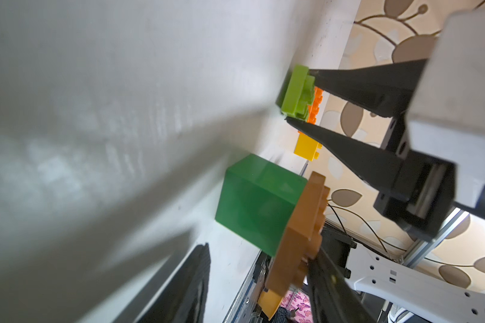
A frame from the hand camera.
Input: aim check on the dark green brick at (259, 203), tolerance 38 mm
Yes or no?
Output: yes
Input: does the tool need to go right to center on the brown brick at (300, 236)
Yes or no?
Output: yes
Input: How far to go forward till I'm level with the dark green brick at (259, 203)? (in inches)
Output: about 0.6 in
